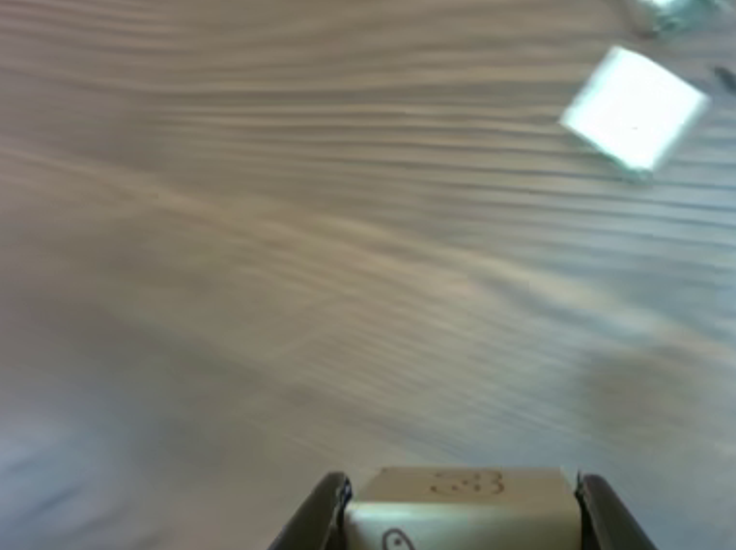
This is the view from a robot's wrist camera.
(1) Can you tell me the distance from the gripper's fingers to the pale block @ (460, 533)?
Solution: 12 mm.
